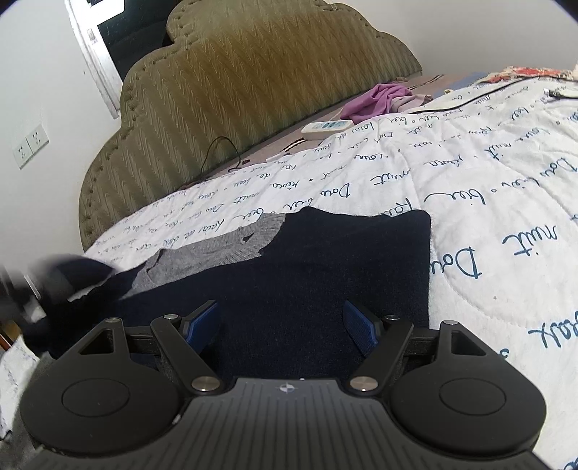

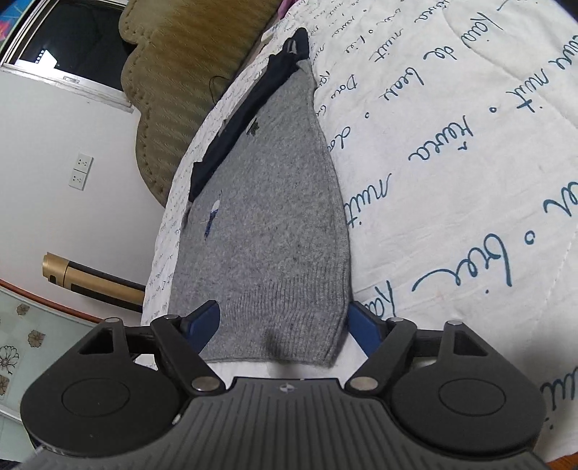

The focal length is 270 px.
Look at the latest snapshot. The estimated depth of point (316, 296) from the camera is 17 cm.
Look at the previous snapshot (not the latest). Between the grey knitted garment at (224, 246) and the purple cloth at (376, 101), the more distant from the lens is the purple cloth.
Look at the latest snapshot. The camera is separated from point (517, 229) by 9 cm.
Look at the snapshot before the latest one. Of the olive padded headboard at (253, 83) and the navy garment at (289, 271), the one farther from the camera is the olive padded headboard.
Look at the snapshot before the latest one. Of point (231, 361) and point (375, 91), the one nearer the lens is point (231, 361).
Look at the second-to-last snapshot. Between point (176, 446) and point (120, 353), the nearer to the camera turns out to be point (176, 446).
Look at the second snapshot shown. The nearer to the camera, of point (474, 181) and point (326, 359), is point (474, 181).
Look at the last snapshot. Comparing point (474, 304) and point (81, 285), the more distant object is point (81, 285).
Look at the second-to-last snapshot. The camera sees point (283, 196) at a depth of 29 cm.
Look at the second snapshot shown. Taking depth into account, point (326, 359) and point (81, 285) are 122 cm apart.
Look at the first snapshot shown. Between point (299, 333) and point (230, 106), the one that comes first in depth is point (299, 333).
